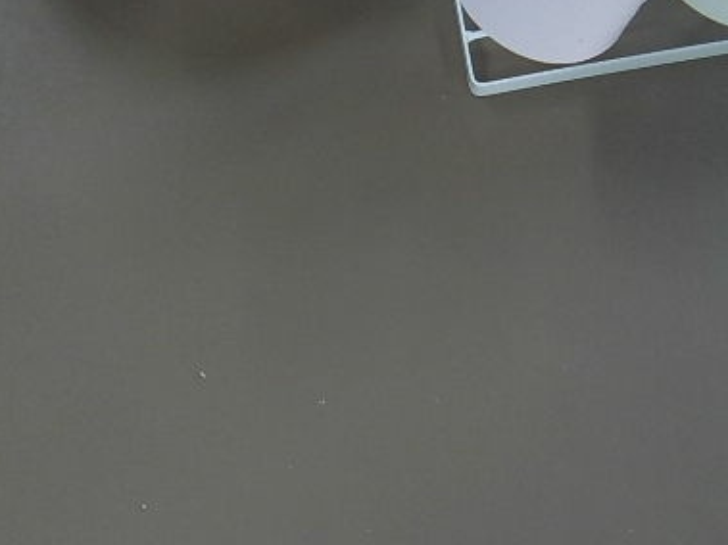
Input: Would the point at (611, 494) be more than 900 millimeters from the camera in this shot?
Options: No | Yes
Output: No
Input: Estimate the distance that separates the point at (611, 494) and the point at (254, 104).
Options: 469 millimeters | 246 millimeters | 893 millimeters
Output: 246 millimeters
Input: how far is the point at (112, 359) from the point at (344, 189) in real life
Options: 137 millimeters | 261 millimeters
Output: 137 millimeters
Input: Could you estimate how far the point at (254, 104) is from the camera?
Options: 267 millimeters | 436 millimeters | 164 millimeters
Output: 436 millimeters
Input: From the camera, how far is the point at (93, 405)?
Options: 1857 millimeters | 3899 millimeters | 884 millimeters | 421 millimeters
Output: 421 millimeters
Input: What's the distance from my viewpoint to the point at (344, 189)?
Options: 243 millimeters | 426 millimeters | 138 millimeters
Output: 426 millimeters
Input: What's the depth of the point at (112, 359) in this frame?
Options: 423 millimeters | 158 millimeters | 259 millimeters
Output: 423 millimeters
